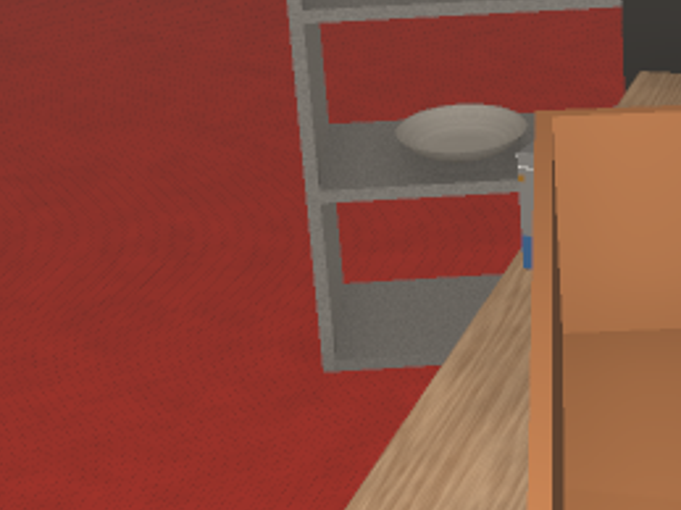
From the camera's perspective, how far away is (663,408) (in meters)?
1.022

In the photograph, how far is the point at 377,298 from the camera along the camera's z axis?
110.47 inches

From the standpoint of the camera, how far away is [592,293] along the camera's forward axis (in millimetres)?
1089

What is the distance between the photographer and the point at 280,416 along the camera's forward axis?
2.584 meters

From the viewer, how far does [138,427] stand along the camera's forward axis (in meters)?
2.594
